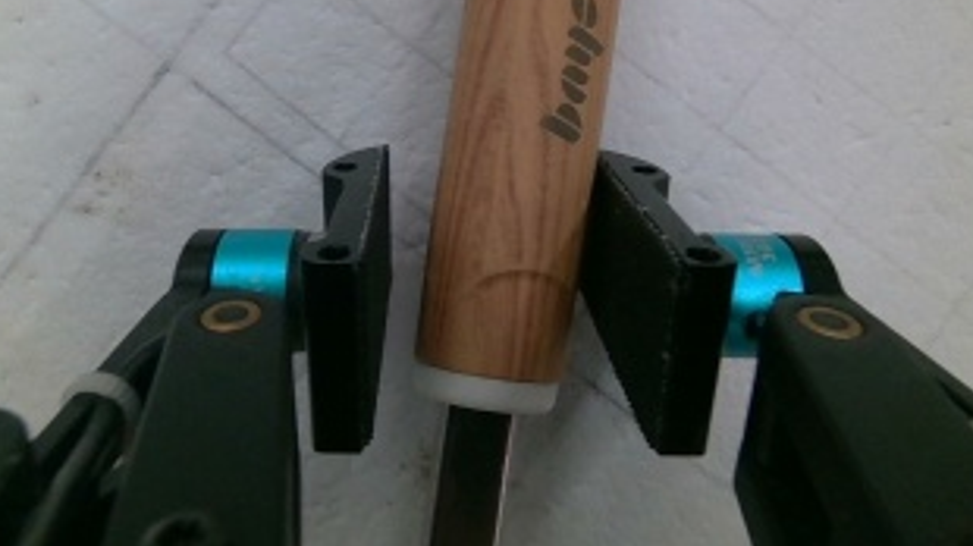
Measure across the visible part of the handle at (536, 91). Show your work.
True span ≈ 2.0 cm
Edge pixels: (456, 79), (605, 102)
Span in pixels = sqrt((605 - 456)^2 + (102 - 79)^2) = 151 px
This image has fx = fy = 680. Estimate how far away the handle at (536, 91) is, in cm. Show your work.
Distance from the camera = focal length * true span / span in pixels = 680 * 2.0 / 151 = 9.0 cm
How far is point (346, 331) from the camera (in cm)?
7.0
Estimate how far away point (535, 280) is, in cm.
8.7
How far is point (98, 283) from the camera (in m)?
0.108
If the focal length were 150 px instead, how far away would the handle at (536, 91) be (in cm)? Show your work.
Distance from the camera = focal length * true span / span in pixels = 150 * 2.0 / 151 = 2.0 cm
